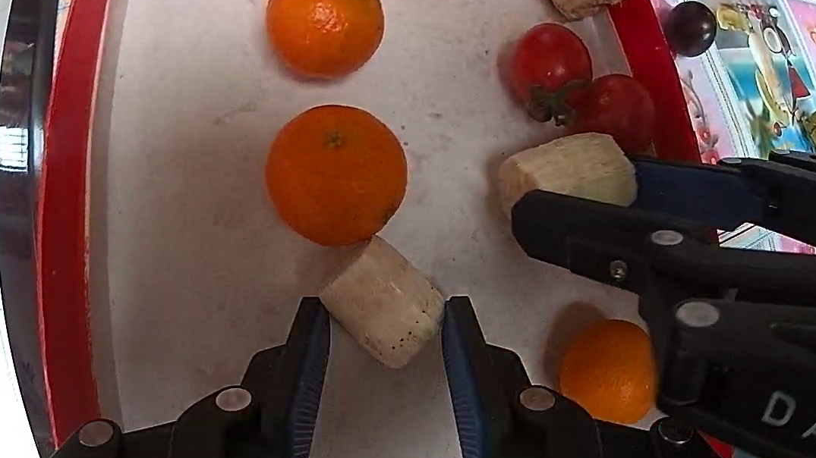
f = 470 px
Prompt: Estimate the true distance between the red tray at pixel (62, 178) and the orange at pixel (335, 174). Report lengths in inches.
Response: 2.8 in

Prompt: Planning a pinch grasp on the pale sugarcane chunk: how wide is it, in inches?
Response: 1.1 in

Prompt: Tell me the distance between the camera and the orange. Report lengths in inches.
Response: 4.3 in

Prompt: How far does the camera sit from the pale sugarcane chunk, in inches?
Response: 4.3 in

